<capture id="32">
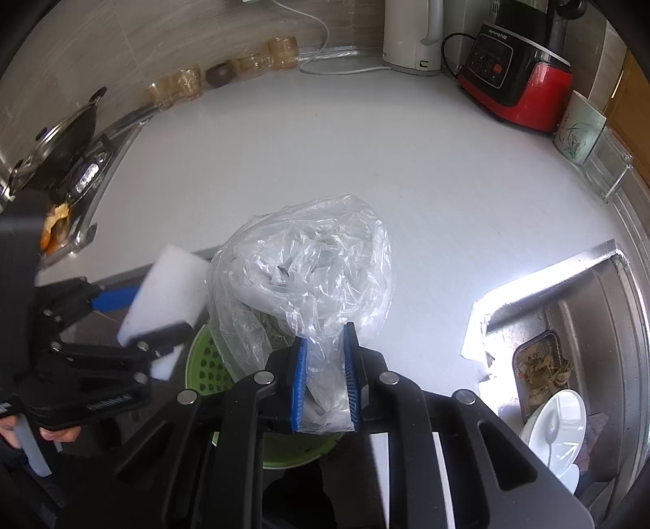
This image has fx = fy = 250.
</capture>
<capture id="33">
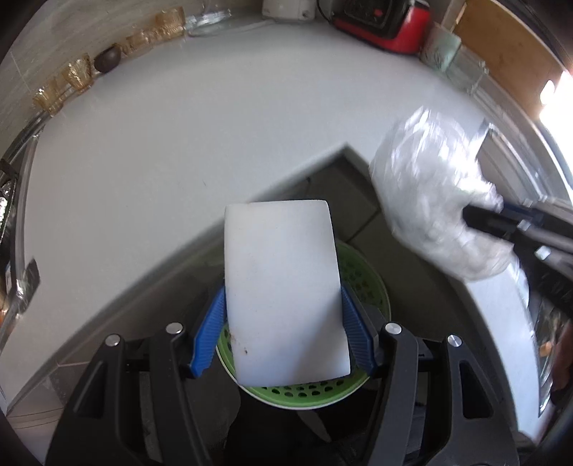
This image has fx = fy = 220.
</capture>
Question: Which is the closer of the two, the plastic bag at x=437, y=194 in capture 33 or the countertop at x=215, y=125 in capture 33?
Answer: The closer one is the plastic bag.

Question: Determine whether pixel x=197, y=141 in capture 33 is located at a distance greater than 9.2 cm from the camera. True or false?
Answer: true

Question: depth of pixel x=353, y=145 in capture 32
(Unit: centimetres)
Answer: 29.4 cm, roughly.

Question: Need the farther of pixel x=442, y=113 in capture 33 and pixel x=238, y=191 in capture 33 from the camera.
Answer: The farther one is pixel x=442, y=113 in capture 33.

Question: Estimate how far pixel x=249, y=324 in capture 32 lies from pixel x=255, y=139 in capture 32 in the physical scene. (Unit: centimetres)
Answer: It's about 29.9 cm.

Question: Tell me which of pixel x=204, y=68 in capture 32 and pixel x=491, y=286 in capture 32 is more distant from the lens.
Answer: Pixel x=204, y=68 in capture 32 is the farther one.

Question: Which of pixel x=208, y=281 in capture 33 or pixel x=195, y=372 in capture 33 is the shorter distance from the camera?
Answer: Going with pixel x=195, y=372 in capture 33.

